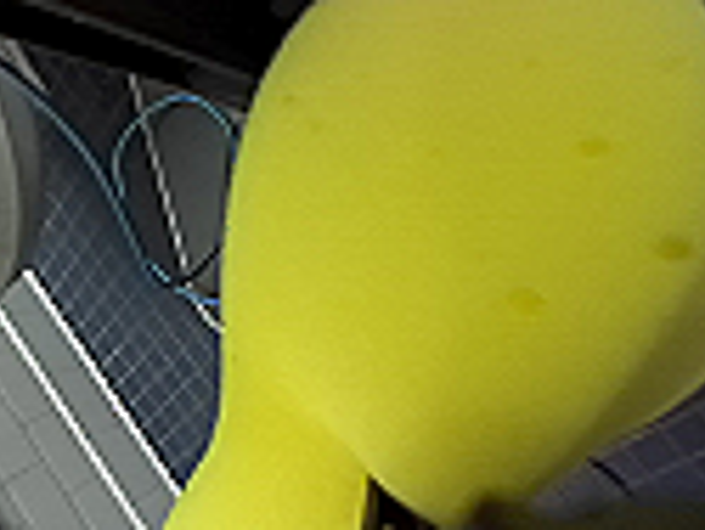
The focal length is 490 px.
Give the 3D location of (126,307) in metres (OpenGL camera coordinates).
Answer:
(-0.462, -0.087, -0.991)

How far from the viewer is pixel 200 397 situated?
3.120 ft

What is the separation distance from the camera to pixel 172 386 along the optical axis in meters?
0.984

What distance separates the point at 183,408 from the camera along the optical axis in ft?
3.213

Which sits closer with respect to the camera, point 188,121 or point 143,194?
point 188,121

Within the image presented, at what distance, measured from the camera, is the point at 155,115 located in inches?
18.89

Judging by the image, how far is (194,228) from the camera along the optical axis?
1.550 ft

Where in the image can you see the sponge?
(482, 239)

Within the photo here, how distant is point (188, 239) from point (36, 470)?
712 mm

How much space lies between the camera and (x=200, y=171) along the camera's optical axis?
464 millimetres

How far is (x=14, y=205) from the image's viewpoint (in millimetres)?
488

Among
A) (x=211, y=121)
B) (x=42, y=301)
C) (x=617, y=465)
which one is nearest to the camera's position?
(x=211, y=121)

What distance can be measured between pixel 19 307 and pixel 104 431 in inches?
13.32

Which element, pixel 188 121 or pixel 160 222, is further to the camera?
pixel 160 222

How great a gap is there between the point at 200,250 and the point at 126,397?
0.736 metres

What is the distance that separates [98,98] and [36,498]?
0.732 m

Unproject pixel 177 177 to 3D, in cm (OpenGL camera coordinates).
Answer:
(-17.1, 8.5, -47.6)

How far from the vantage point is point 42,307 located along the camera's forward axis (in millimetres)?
1088
